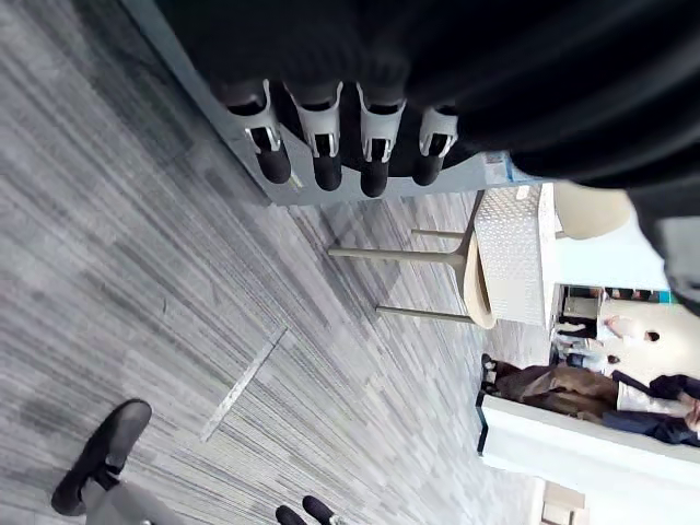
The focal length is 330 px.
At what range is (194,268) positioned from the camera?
0.632m

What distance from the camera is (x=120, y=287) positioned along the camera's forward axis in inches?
21.32

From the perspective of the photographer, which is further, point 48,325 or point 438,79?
point 48,325

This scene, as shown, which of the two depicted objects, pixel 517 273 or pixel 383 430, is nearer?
pixel 517 273

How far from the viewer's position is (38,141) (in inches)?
17.84

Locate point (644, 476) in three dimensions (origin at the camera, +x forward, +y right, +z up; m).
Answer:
(2.118, 1.856, -1.327)

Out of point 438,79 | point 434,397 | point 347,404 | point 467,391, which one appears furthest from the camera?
point 467,391

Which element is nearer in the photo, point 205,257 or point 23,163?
point 23,163

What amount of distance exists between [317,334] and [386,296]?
37.4 cm

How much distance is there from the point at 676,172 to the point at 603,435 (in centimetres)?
271.9

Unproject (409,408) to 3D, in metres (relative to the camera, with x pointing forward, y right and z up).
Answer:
(1.388, 0.215, -0.574)

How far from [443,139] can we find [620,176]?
57mm

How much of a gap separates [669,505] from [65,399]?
3.106 m

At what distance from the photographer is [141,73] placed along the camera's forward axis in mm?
547

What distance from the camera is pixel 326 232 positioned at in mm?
943

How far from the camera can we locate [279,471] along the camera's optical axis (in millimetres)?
828

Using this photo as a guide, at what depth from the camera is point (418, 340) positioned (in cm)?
144.2

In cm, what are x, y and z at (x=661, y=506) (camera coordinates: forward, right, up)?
(202.9, 190.0, -147.6)

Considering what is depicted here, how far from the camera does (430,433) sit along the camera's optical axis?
5.143 ft

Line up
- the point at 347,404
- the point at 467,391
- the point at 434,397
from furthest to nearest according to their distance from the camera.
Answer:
the point at 467,391, the point at 434,397, the point at 347,404

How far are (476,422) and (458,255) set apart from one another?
70.63 inches

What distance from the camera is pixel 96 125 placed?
50.3cm

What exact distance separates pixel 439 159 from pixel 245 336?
67.2 cm
